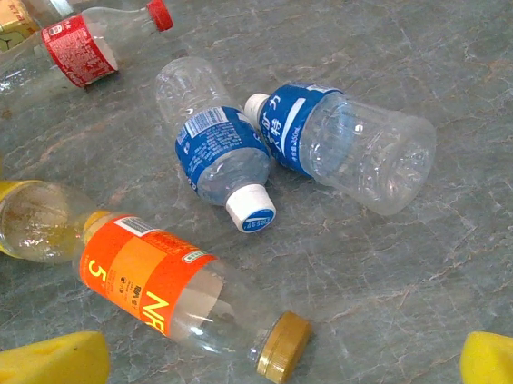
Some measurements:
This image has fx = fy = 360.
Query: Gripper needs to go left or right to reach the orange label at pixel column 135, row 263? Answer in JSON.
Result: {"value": "left"}
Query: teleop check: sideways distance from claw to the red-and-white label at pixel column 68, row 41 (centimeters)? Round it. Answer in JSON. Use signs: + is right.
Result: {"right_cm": -22}
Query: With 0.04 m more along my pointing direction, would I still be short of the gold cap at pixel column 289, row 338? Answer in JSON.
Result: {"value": true}
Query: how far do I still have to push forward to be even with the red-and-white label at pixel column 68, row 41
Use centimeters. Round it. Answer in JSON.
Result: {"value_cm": 33}
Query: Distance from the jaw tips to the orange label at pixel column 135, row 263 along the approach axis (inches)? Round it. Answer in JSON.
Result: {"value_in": 4}
